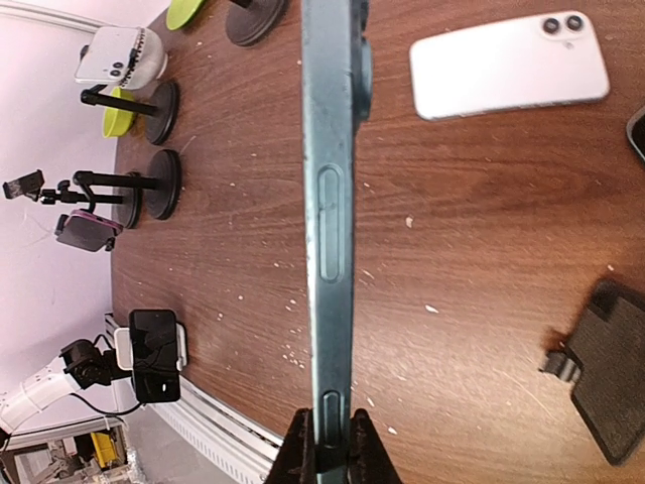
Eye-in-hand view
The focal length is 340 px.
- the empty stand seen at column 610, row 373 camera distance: 11.9 centimetres
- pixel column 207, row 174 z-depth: 42.3 centimetres
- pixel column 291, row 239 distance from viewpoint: 33.0 centimetres
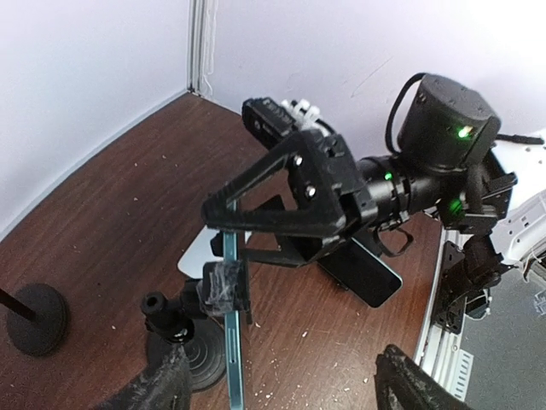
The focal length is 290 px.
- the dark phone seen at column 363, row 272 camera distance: 40.4 centimetres
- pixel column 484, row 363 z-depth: 39.1 centimetres
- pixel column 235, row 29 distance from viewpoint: 57.1 centimetres
